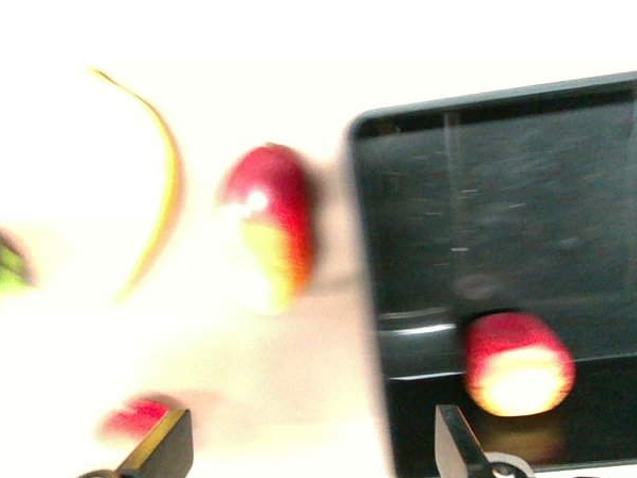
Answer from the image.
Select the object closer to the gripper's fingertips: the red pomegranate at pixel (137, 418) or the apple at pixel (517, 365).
The apple.
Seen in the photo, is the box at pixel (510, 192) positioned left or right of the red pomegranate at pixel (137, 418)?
Right.
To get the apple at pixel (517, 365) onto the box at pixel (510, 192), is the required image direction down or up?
Up.
